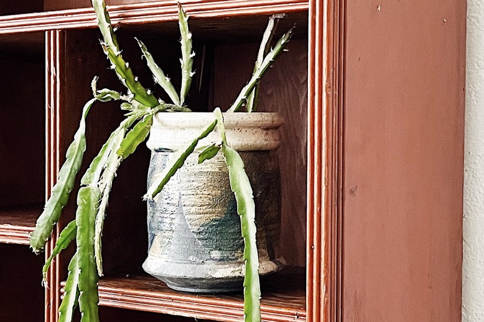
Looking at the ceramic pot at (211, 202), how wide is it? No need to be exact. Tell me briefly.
Maybe 0.12 m.
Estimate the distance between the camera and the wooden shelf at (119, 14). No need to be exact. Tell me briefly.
It's about 1.17 m away.
